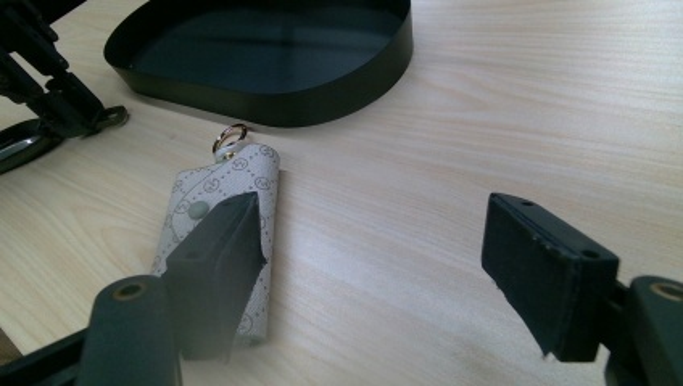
| the tray at (274, 100) distance to camera | 22 centimeters |
| the key pouch at (229, 179) camera range | 18 centimeters |
| the point at (253, 102) observed depth | 23 centimeters |
| nearer to lens (the point at (558, 370) / the point at (670, 205)) | the point at (558, 370) |
| depth to the point at (443, 171) | 19 centimeters |
